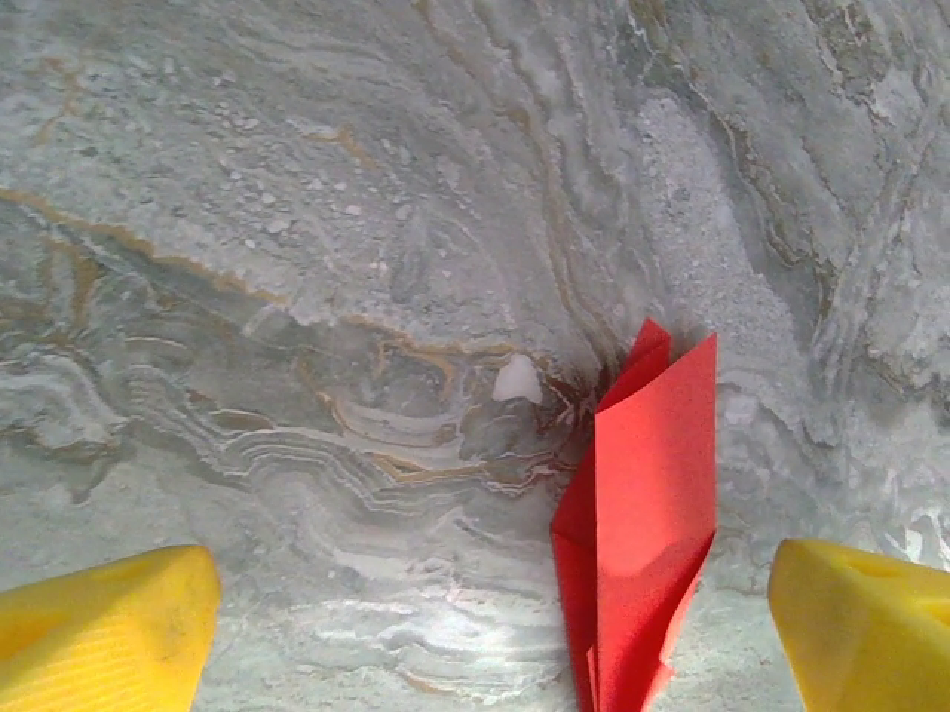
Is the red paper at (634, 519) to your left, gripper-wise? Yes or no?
no
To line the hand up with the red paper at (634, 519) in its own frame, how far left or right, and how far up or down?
right by 5.5 cm, down by 7.9 cm
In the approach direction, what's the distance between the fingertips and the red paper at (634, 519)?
10.4 cm
